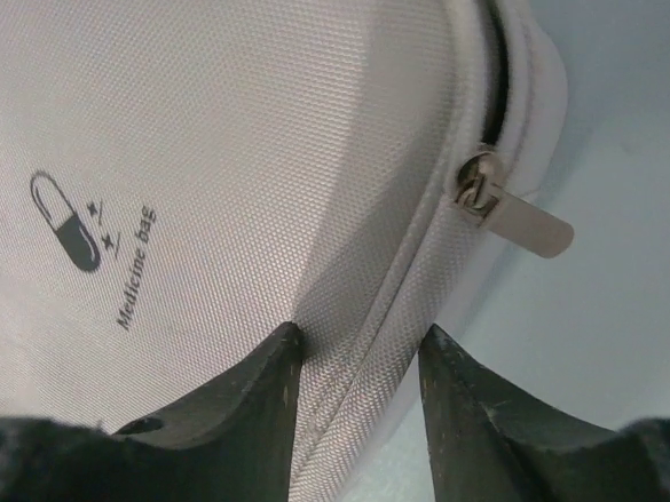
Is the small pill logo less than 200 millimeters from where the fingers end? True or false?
True
